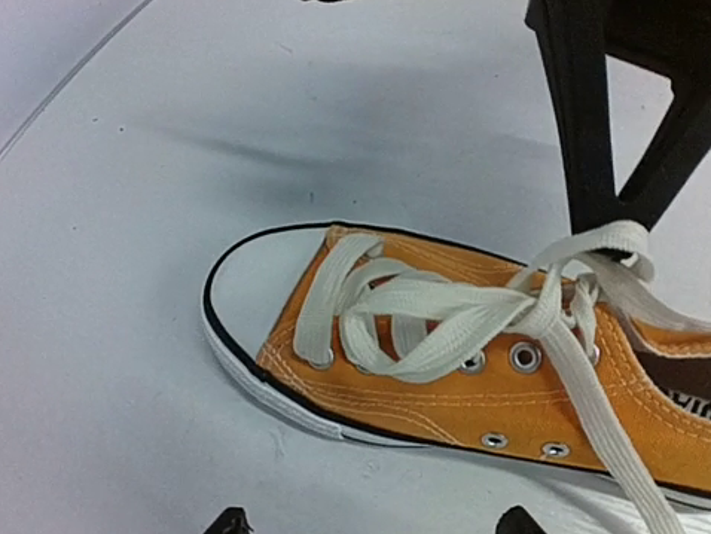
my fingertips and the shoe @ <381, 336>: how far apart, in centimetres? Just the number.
7

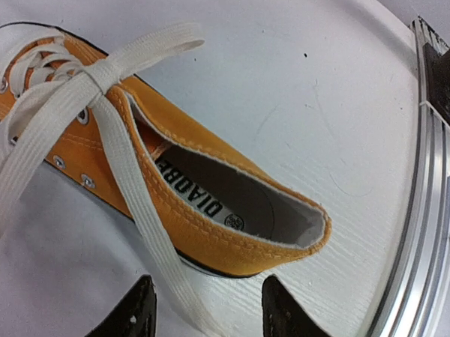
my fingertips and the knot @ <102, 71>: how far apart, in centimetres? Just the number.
9

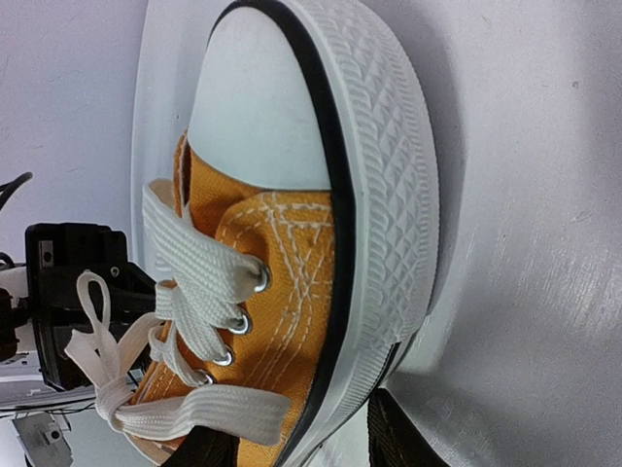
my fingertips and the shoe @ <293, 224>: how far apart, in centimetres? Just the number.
6

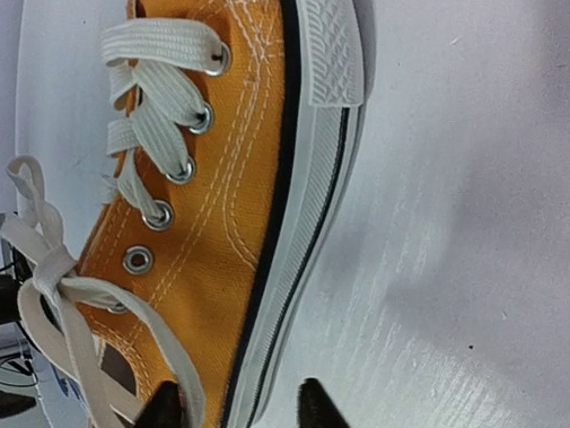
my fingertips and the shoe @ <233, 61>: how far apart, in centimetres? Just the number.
9

